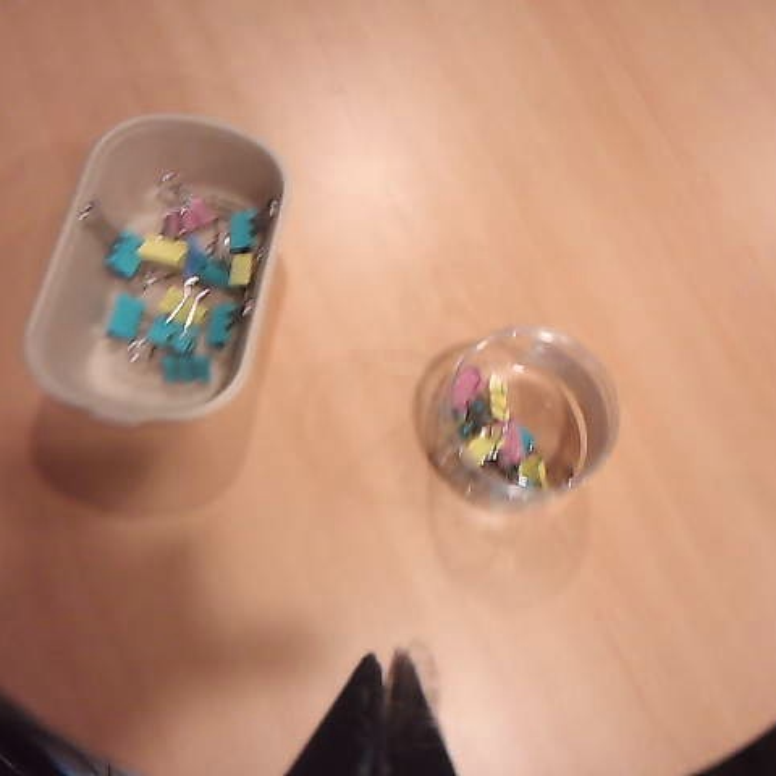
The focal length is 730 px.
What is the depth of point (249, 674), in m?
0.398
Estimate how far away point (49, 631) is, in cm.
38.9
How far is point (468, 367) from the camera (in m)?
0.466
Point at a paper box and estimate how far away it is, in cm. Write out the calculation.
Location: (57, 348)
Edges: (56, 245), (266, 299)
Span in the image = sqrt((266 - 56)**2 + (299 - 245)**2) = 217 px
Real span ~ 11.5 cm
Distance from the camera = focal length * real span / span in the image = 730 * 11.5 / 217 = 38.7 cm
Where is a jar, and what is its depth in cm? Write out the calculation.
Location: (516, 416)
Edges: (424, 445), (608, 388)
Span in the image = sqrt((608 - 424)**2 + (445 - 388)**2) = 193 px
Real span ~ 12.2 cm
Distance from the camera = focal length * real span / span in the image = 730 * 12.2 / 193 = 46.1 cm
